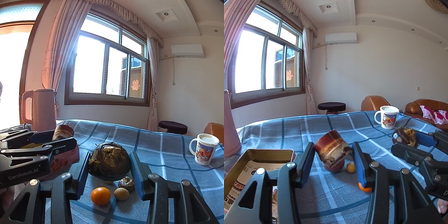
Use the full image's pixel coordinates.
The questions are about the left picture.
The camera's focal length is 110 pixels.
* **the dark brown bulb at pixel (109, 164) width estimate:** 4cm
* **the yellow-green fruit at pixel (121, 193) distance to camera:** 18cm
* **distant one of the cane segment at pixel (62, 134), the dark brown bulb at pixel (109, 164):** The cane segment
